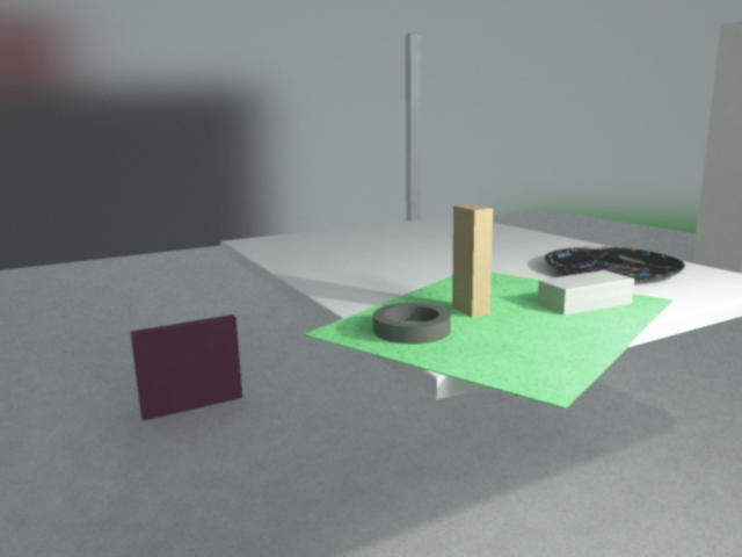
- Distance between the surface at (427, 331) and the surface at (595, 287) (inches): 11.3
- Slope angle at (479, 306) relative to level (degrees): 90
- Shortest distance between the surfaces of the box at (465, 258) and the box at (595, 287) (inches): 3.7
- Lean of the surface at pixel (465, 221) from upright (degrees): 0
